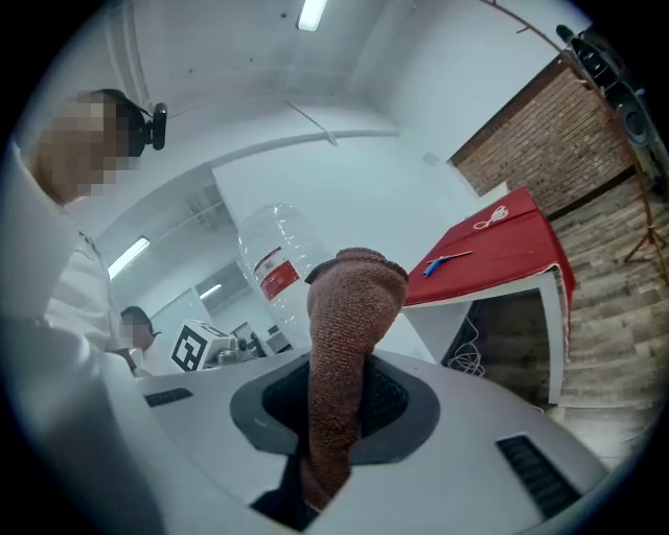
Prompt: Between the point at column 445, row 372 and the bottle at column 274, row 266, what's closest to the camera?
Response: Looks like the point at column 445, row 372.

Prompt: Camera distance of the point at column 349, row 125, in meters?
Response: Close to 1.321 m.

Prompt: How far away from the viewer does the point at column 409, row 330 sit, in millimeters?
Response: The point at column 409, row 330 sits about 386 mm away.

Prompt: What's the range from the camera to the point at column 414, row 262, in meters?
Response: Estimated at 1.065 m.

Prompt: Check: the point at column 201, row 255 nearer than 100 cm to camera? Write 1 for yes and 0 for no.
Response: 0

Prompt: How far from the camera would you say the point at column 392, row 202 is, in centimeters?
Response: Approximately 118.4 cm.

